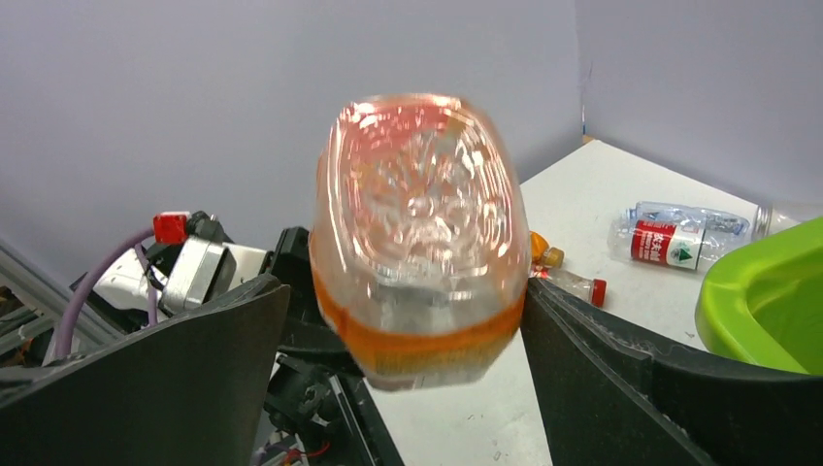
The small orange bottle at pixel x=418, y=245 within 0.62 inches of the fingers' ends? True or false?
false
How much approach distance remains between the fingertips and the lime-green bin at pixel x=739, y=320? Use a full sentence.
Looking down the gripper's axis, the fingertips are behind the lime-green bin at pixel x=739, y=320 by 0.3 inches.
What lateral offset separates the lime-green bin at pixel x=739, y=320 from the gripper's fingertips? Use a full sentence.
In the left-right direction, the lime-green bin at pixel x=739, y=320 is displaced from the claw by 6.1 inches right.
